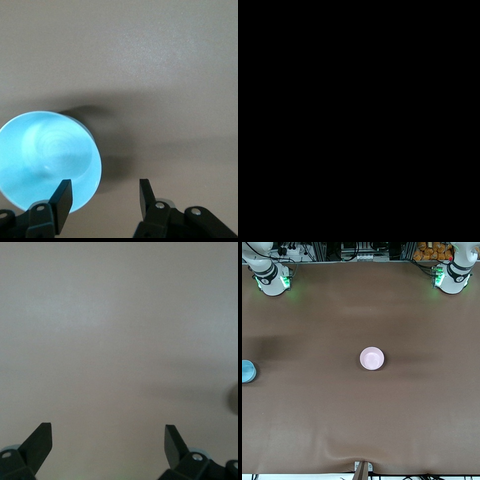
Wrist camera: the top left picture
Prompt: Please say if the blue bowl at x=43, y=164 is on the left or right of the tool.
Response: left

